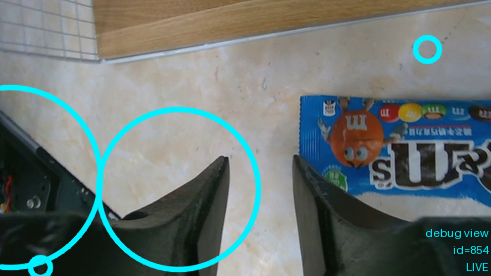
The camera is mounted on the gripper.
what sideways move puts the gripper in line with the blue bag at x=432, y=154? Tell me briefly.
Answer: It comes to 8.9 cm right.
